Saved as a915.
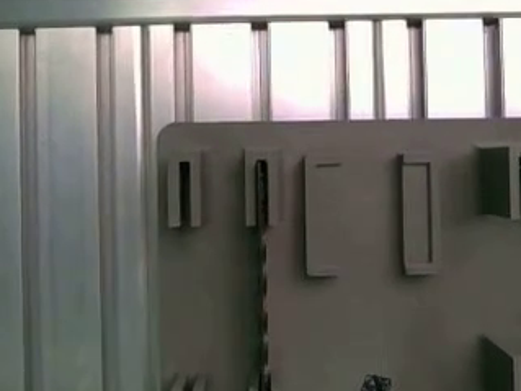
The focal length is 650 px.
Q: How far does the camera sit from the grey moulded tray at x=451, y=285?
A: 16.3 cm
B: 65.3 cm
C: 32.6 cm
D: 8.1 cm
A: C
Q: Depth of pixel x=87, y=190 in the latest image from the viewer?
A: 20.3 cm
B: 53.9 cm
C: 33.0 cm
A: C
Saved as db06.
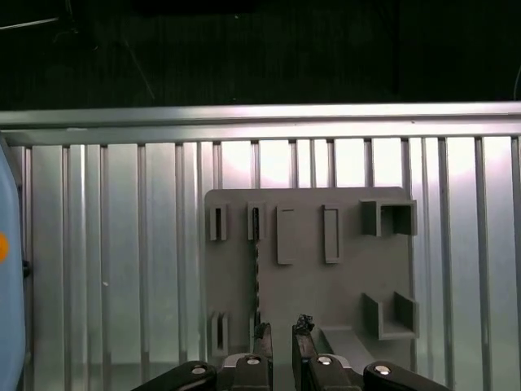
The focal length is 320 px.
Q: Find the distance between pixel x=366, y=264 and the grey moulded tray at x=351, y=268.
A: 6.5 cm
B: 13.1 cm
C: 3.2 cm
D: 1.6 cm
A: D
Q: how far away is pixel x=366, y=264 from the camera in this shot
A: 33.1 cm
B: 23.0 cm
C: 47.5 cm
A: A
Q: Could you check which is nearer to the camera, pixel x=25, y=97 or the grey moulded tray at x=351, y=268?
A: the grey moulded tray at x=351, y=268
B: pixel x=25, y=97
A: A
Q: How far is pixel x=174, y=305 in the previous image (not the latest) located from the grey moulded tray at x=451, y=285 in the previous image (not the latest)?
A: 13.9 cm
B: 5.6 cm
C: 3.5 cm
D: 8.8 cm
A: A
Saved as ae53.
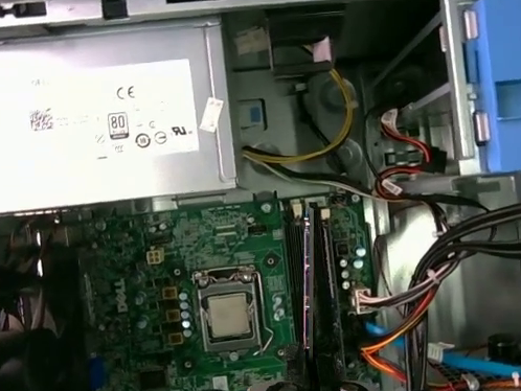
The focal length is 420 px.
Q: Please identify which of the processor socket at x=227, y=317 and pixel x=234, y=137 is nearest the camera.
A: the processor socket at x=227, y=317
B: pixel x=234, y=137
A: B
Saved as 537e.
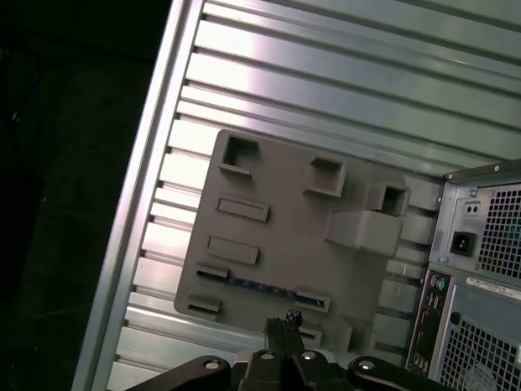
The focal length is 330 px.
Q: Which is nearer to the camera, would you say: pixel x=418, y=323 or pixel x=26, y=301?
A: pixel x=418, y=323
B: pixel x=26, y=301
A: A
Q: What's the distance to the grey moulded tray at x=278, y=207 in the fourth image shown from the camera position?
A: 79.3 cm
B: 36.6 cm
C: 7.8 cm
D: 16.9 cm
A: B
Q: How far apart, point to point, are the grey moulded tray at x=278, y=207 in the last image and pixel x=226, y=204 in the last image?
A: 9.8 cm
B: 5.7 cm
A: B
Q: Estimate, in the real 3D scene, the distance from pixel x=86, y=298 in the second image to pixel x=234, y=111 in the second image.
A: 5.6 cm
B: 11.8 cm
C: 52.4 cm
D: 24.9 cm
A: D
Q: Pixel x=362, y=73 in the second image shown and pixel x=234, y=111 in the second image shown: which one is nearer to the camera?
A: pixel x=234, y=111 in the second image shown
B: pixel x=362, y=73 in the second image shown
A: A
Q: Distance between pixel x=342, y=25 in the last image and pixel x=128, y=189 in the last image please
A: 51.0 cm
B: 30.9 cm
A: B
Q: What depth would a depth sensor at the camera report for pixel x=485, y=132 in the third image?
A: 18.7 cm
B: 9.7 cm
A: A
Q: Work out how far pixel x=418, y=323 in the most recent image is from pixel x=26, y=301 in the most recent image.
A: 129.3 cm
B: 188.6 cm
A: A
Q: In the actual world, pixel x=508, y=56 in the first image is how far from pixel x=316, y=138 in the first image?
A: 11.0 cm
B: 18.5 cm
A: A
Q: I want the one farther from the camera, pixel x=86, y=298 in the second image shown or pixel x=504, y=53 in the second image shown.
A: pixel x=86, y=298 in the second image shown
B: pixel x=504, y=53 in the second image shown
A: B
